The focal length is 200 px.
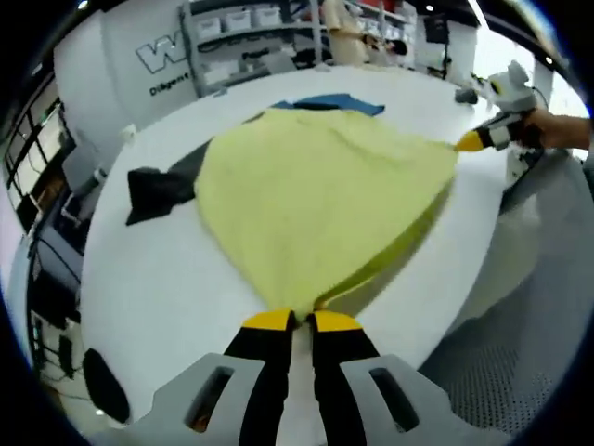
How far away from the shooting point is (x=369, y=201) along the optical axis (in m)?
0.200

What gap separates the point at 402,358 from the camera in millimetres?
113

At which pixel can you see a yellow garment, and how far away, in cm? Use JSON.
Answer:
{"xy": [320, 200], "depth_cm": 20.5}

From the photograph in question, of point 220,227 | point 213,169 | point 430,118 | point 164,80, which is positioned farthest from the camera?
point 164,80

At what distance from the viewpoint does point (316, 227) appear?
0.182 m

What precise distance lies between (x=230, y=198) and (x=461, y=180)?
33.7 centimetres

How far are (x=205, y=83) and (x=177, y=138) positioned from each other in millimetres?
1710

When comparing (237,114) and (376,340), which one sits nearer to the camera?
(376,340)

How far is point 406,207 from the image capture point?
0.626 ft

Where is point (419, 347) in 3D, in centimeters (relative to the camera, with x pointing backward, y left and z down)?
(-11.6, -9.6, 10.1)

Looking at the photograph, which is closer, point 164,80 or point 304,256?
point 304,256

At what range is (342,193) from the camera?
211 mm

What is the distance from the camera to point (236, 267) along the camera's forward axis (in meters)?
0.178

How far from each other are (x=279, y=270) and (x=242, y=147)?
21.9 centimetres

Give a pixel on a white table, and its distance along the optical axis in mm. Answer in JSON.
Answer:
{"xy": [158, 288], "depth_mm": 167}

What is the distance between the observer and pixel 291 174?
238 millimetres

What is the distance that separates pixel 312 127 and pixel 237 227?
0.231 metres

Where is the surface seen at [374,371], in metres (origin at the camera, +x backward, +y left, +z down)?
(-0.054, -0.027, 0.054)

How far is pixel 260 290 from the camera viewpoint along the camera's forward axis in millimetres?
155
